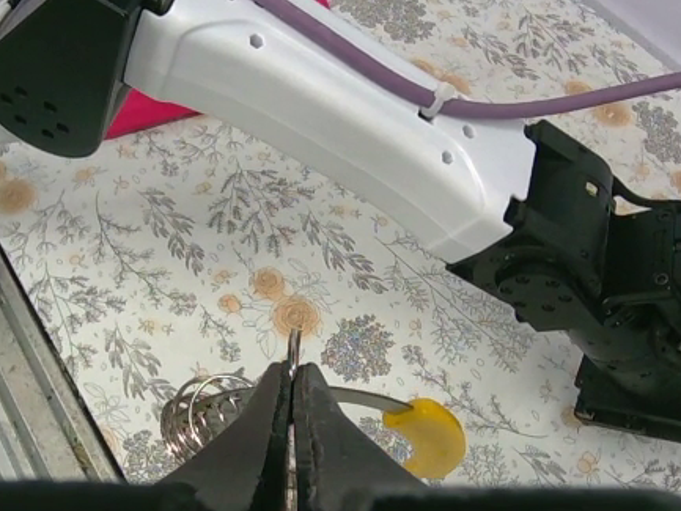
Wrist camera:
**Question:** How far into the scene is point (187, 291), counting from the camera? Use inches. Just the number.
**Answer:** 20.6

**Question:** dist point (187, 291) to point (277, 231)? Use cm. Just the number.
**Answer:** 9.8

